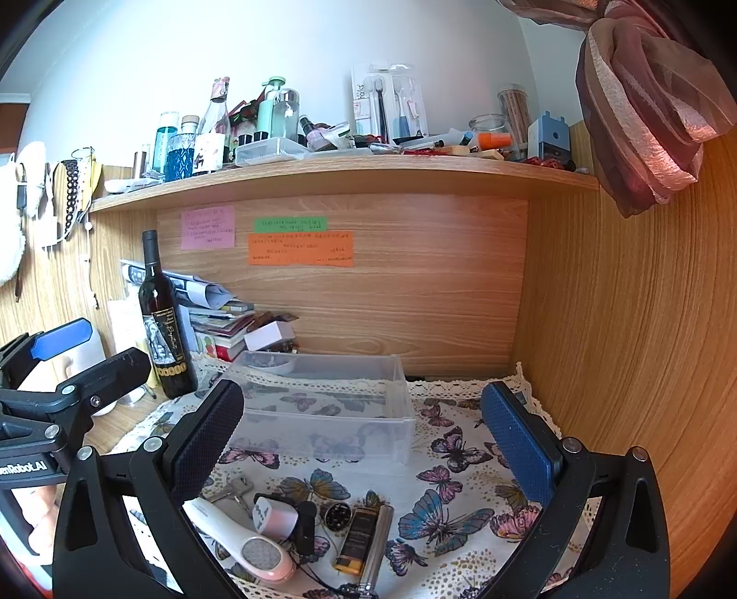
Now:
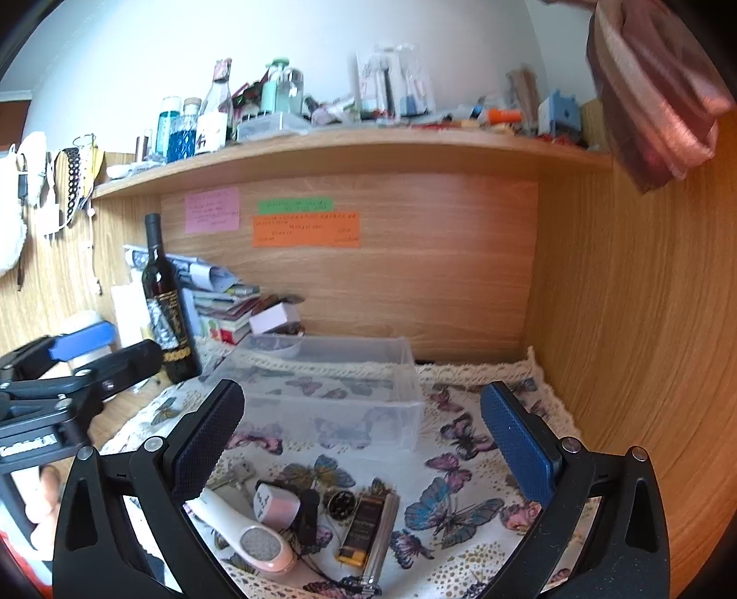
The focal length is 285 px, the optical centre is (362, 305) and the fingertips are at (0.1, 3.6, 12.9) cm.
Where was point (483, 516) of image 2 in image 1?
[474, 525]
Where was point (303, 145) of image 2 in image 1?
[299, 170]
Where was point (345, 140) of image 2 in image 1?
[340, 166]
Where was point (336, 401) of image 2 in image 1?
[330, 416]
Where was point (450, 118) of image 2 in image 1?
[442, 143]
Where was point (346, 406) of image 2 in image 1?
[340, 421]
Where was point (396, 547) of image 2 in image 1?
[391, 555]
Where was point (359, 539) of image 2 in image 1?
[356, 548]
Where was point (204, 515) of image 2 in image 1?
[204, 527]
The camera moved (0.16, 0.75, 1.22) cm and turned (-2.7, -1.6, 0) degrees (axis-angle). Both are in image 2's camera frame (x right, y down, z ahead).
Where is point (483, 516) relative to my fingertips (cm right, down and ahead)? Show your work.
In image 1: (474, 525)
Lens distortion: too large to triangulate
Depth ≈ 19.1 cm
Right of the camera ≈ 11.2 cm
Down from the camera ≈ 19.5 cm
From the fingertips = (right, down, depth) - fingertips = (11.2, 19.5, 19.1) - (0.1, 3.6, 12.9) = (11.1, 15.9, 6.2) cm
Would closing now pinch that exact spot? no
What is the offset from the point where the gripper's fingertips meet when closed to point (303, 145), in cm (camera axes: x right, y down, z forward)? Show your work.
In image 1: (299, 170)
Lens distortion: too large to triangulate
Depth ≈ 24.3 cm
Right of the camera ≈ -5.8 cm
Down from the camera ≈ -15.7 cm
From the fingertips = (right, down, depth) - fingertips = (-5.8, -15.7, 24.3) - (0.1, 3.6, 12.9) = (-5.9, -19.3, 11.4) cm
Would closing now pinch that exact spot? no
